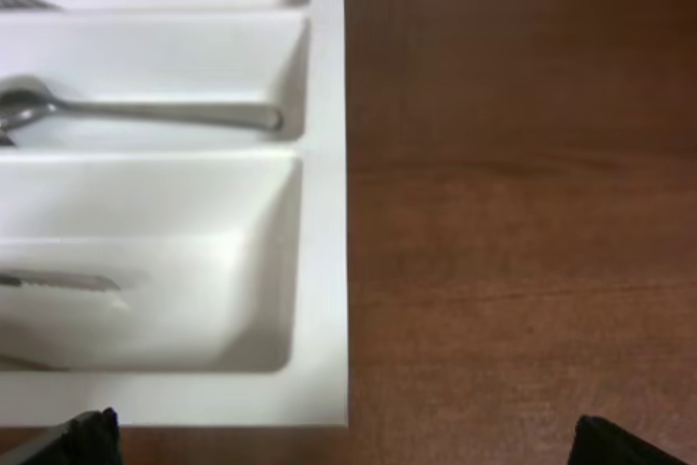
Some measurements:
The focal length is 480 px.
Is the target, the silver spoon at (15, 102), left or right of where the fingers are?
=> For the silver spoon at (15, 102), it's left.
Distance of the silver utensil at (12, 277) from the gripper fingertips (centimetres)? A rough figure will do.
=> My estimate: 21 centimetres.
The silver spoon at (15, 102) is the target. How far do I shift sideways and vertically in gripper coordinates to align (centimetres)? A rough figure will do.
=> To center the silver spoon at (15, 102) on the tool axis, the gripper moves 18 centimetres to the left and 4 centimetres up.
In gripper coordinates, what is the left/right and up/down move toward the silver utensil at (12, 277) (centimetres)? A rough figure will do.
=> You'd move 16 centimetres to the left and 3 centimetres down.
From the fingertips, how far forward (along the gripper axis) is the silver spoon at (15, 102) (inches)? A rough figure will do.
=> I'd say 8 inches.
